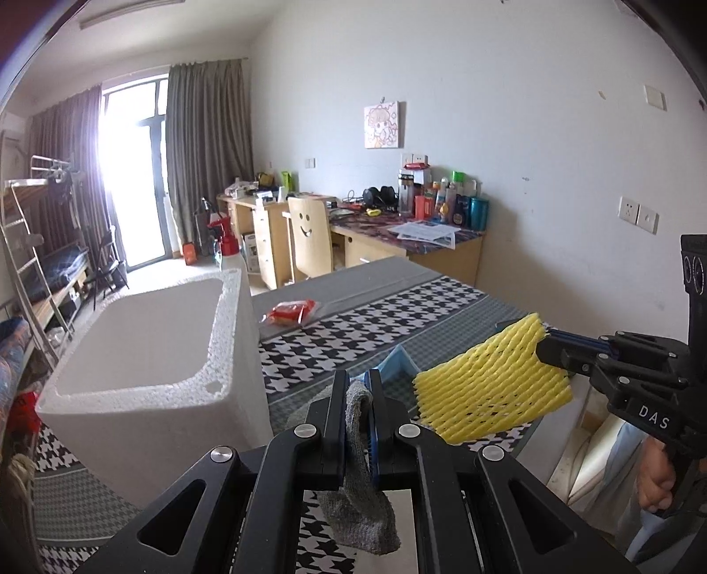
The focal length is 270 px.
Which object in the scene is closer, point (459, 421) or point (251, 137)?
point (459, 421)

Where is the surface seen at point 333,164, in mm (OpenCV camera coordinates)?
(-167, -1092, 1863)

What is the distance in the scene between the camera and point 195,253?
9.351ft

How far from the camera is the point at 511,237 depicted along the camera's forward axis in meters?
1.05

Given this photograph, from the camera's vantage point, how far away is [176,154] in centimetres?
247.1

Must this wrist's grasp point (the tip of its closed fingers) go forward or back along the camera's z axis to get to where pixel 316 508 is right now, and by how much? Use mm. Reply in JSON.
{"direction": "forward", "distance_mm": 65}

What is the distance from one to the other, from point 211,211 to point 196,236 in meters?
0.49

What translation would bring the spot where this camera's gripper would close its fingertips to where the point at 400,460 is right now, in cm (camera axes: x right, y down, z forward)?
(1.3, 1.0, -6.0)

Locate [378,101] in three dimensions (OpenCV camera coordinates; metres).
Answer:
(0.141, -1.257, 1.310)

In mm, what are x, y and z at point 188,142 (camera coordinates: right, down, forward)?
(-2119, -2100, 2498)

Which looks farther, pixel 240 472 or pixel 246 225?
pixel 246 225

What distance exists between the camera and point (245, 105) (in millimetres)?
2696

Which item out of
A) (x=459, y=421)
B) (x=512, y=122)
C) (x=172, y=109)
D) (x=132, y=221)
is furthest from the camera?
(x=132, y=221)

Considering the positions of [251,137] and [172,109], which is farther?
[251,137]

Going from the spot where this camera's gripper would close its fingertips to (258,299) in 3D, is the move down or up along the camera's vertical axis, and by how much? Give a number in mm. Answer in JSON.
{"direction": "up", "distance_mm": 52}

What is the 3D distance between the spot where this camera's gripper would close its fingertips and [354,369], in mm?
237

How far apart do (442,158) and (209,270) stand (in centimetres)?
253.3

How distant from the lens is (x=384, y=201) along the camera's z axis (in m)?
1.34

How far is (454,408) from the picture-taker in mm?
175

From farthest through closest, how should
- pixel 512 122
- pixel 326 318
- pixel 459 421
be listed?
pixel 512 122 → pixel 326 318 → pixel 459 421

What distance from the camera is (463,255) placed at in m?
1.08

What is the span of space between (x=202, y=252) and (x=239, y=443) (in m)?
3.40

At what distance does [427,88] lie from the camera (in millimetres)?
1045

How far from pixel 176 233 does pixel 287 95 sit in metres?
2.25

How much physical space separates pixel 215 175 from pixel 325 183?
1.99m

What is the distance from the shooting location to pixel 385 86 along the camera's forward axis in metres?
1.22

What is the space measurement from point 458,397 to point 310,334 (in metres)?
0.29
